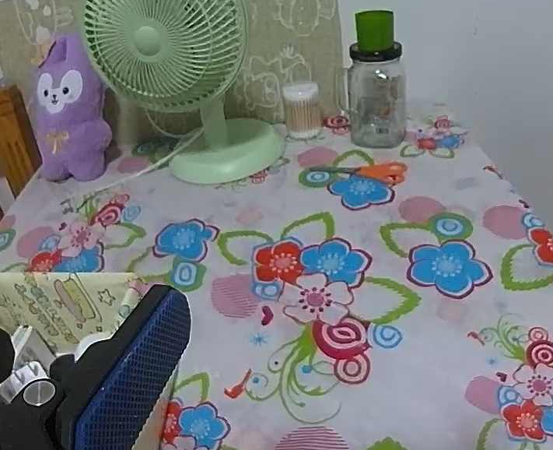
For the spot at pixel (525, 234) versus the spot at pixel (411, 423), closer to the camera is the spot at pixel (411, 423).
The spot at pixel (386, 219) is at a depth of 52cm.
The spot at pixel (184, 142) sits 71cm from the camera.
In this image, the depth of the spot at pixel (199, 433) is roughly 34cm.
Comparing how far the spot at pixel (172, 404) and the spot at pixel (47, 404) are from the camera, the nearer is the spot at pixel (47, 404).
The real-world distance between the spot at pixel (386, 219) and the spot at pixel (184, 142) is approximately 34cm.
